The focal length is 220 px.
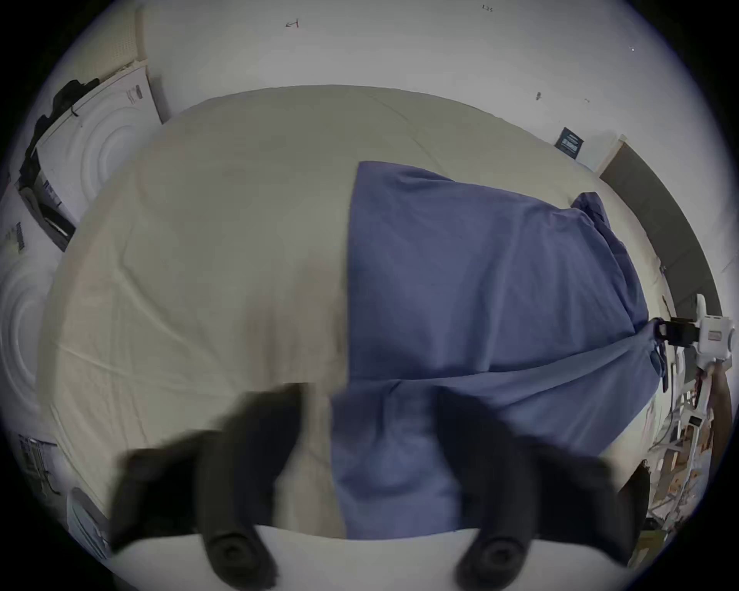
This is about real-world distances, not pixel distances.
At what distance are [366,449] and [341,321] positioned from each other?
9.0cm

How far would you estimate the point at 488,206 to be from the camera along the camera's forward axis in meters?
0.23

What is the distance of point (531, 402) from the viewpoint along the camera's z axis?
146mm

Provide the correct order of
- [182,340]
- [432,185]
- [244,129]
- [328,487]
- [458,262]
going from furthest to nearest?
[244,129] > [432,185] > [458,262] > [182,340] > [328,487]

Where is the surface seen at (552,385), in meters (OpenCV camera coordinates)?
(0.173, 0.085, 0.148)

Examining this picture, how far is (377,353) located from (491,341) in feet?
0.32

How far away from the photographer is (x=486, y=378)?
0.485 ft

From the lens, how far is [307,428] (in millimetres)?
123

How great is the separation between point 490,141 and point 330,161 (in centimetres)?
38.4

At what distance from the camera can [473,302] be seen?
17.3 centimetres

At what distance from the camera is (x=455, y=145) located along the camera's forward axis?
0.30m

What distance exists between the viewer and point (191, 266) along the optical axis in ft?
0.52

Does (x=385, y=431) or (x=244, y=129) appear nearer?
(x=385, y=431)

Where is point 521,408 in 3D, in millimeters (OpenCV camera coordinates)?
(133, 99, 145)

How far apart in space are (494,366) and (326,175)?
25.5cm

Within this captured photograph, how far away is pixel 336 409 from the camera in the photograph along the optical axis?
0.427ft

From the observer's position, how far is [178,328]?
0.14m

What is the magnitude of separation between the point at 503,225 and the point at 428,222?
0.347 ft

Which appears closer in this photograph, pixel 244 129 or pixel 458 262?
pixel 458 262

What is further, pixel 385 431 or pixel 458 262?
pixel 458 262

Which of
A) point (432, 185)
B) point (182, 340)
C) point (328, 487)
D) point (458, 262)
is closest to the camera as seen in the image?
point (328, 487)

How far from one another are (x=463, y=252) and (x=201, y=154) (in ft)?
1.37

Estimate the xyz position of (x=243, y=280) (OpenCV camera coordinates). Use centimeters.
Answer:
(-10.3, -1.3, 15.9)
